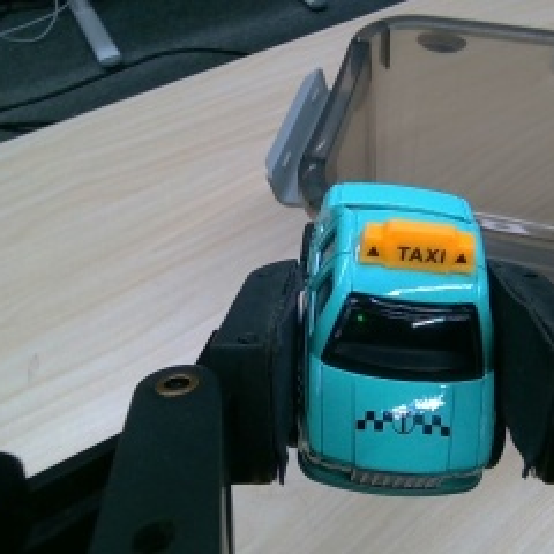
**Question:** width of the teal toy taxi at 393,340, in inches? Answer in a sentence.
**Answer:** The span of the teal toy taxi at 393,340 from edge to edge is 1.4 in.

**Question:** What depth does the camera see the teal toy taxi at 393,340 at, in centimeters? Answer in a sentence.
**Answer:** The teal toy taxi at 393,340 is at a depth of 8.9 cm.

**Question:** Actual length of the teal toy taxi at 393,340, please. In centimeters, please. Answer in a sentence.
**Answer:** At full length, the teal toy taxi at 393,340 measures close to 6.5 cm.

